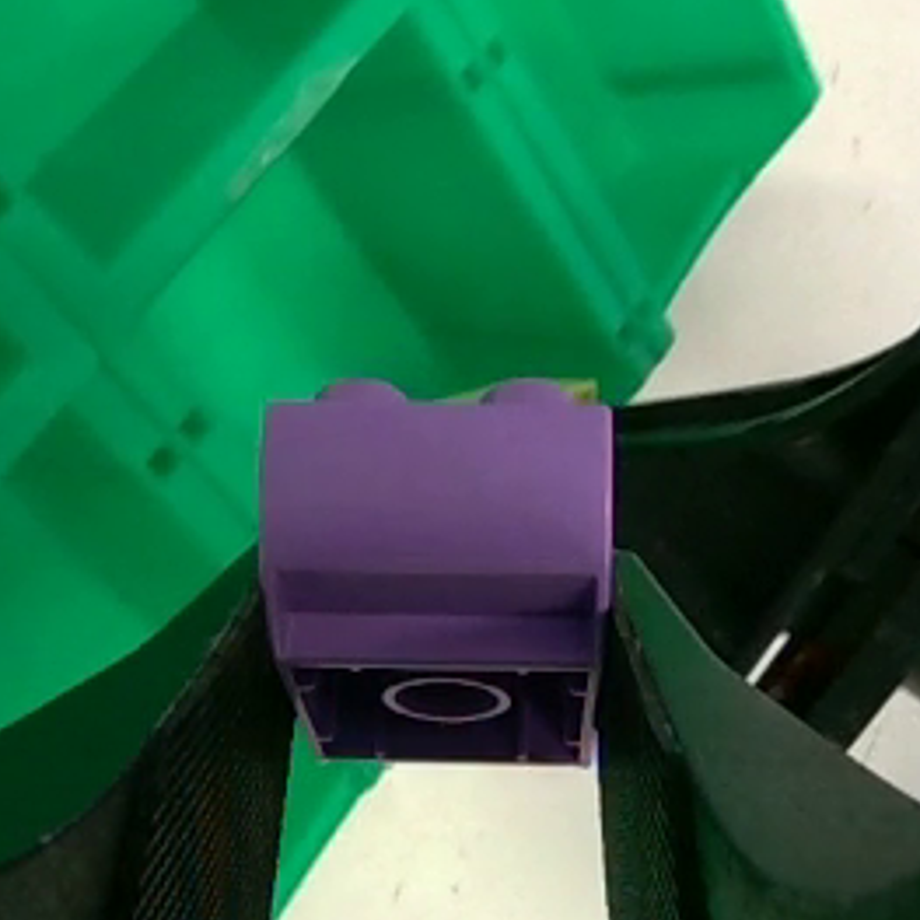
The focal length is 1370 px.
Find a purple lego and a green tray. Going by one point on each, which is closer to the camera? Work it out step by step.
Purple lego: pixel (439, 533), depth ≈ 12.0 cm
Green tray: pixel (1, 22), depth ≈ 31.5 cm
Compare the depths: 12.0 < 31.5
Closer: purple lego
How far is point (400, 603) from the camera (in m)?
0.124
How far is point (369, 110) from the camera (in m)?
0.349
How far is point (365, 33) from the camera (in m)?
0.293
